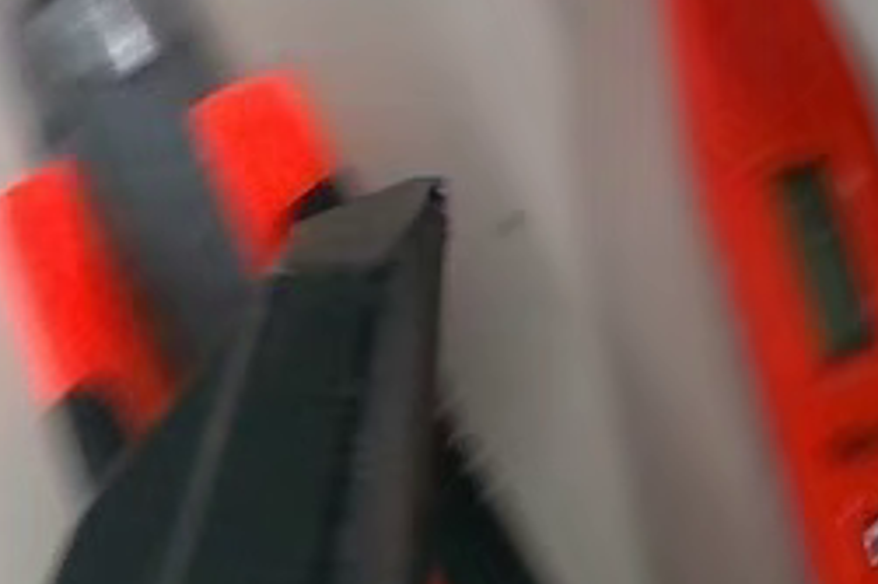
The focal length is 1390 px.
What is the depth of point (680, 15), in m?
0.124
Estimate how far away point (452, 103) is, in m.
0.122
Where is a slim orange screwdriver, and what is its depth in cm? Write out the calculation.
Location: (788, 260)
Edges: (689, 162), (874, 108)
Size in pixels = sqrt((874 - 689)^2 + (162 - 108)^2) = 193 px
Actual size: about 1.7 cm
Distance from the camera = focal length * actual size / size in pixels = 1390 * 1.7 / 193 = 12.2 cm
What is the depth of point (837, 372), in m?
0.121
